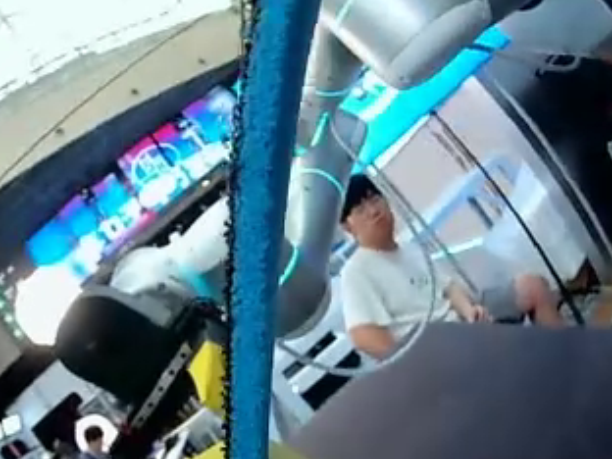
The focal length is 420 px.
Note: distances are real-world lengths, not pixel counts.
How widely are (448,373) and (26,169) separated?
586.6 centimetres

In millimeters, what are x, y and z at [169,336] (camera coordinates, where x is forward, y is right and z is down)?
(253, -88, 69)

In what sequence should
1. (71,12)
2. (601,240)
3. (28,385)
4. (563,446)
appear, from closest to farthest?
(563,446), (601,240), (71,12), (28,385)

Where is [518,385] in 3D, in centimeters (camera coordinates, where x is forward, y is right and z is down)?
(48.4, 29.7, 19.8)

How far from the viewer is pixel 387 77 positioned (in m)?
0.378

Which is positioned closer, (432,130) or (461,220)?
(461,220)

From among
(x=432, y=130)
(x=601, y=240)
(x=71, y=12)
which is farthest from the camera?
(x=71, y=12)

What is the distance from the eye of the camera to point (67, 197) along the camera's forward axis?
5693 mm

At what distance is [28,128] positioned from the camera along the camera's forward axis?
15.403ft

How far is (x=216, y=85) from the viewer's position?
645.0cm

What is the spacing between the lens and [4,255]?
5.110m

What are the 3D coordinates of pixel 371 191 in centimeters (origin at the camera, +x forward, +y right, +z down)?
(150.9, 24.2, -14.2)

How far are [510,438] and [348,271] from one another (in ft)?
3.489

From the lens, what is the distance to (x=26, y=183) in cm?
498.2

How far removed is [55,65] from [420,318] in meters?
5.862

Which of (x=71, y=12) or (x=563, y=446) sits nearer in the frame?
(x=563, y=446)

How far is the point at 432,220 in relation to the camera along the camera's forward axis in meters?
2.269

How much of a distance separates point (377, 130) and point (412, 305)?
699mm

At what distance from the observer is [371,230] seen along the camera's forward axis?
1.477 meters

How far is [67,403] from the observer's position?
512.7 cm

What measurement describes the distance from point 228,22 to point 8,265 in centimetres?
512.7

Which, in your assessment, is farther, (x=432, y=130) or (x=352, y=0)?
(x=432, y=130)

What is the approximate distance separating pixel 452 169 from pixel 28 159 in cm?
519.5
